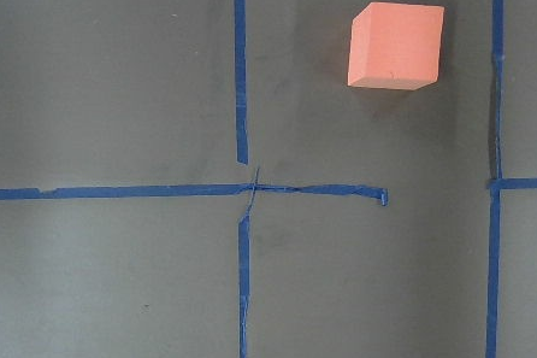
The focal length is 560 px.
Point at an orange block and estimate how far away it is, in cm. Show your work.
Position in the image: (396, 37)
Opposite edges: (350, 43), (438, 49)
Size in the image = √((438 − 350)² + (49 − 43)²) = 88 px
True size ≈ 7.5 cm
Distance = focal length × true size / size in the image = 560 × 7.5 / 88 = 47.7 cm
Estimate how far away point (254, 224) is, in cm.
52.5
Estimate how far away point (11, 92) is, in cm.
51.1
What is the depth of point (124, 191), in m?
0.520
